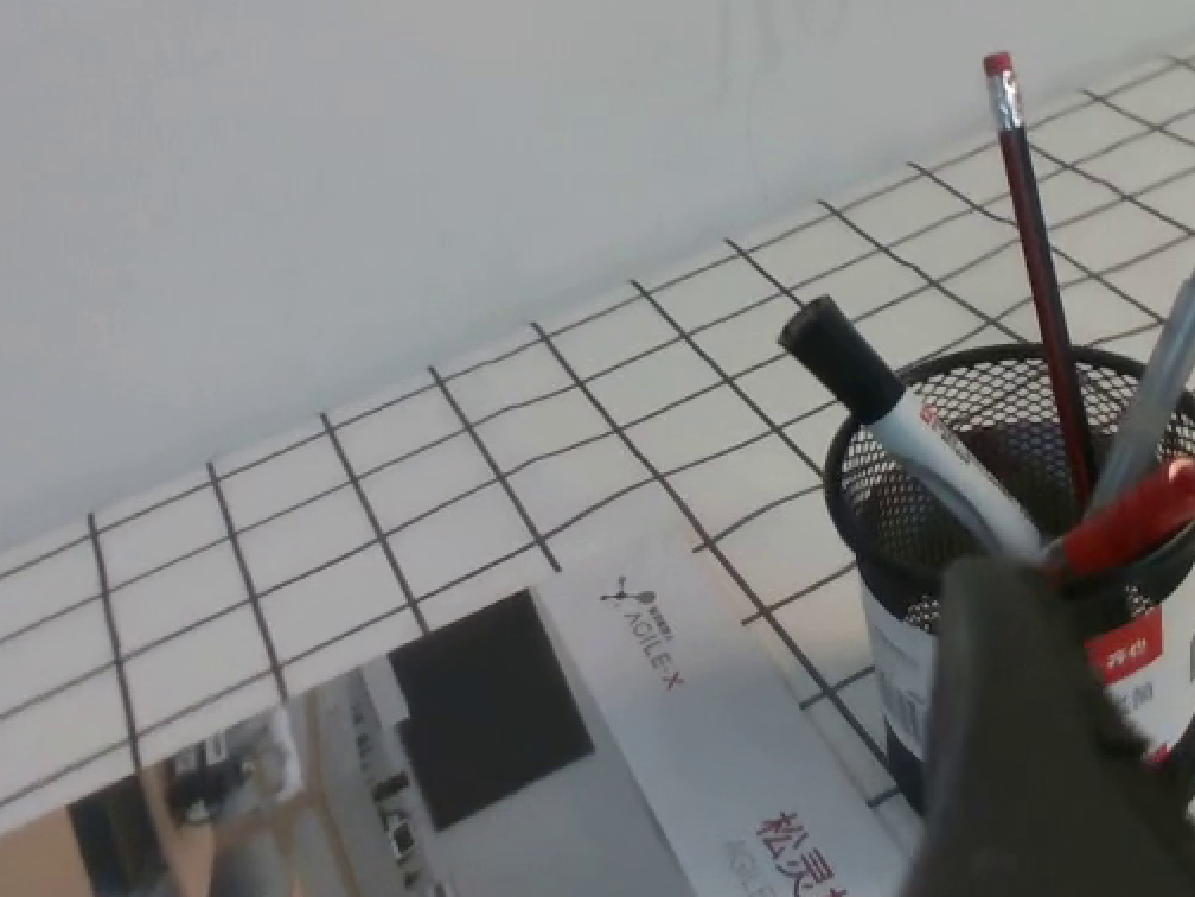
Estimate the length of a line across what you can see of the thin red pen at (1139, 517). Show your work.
True span ≈ 1.3 cm
Endpoints: (1124, 495), (1158, 544)
Apparent span = √((1158 − 1124)² + (544 − 495)²) = 60 px
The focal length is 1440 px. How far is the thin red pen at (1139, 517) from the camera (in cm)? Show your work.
Depth = focal length × true span / apparent span = 1440 × 1.3 / 60 = 31.2 cm
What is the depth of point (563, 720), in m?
0.456
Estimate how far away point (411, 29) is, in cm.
58.1
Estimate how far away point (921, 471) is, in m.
0.349
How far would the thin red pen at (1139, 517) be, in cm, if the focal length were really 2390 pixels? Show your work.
Depth = focal length × true span / apparent span = 2390 × 1.3 / 60 = 51.8 cm
